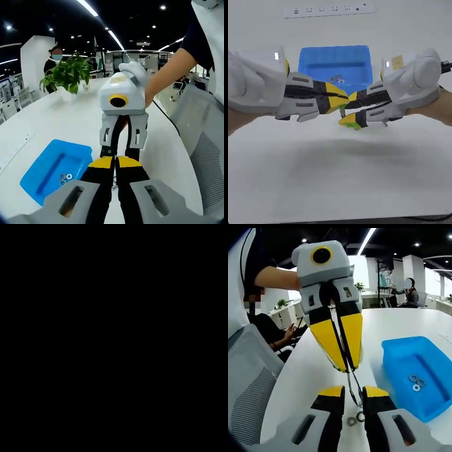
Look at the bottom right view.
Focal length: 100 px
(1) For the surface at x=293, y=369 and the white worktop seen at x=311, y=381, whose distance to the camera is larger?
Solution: surface at x=293, y=369
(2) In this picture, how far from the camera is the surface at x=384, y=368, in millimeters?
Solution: 186
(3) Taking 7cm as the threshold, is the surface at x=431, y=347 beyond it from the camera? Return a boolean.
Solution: true
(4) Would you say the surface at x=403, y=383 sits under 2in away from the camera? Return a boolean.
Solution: false
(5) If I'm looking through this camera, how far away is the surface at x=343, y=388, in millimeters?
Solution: 96
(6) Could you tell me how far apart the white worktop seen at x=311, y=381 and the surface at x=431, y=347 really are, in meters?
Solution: 0.270
